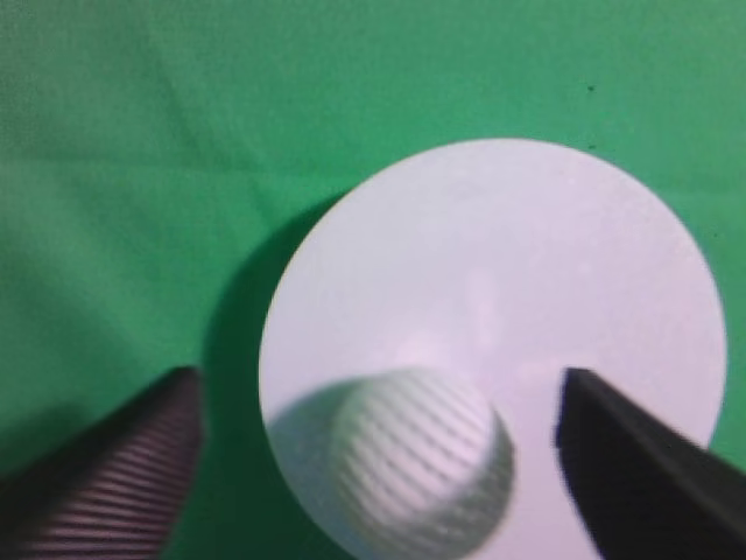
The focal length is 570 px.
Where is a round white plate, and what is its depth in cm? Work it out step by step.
Position in the image: (548, 268)
Opposite edges: (261, 349), (725, 349)
Size in pixels = 725 - 261 = 464 px
True size ≈ 12.2 cm
Distance = focal length × true size / size in pixels = 570 × 12.2 / 464 = 15.0 cm
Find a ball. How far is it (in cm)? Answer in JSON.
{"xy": [422, 461], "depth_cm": 10.3}
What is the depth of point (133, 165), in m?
0.171
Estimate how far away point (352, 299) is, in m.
0.152
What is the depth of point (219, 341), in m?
0.169
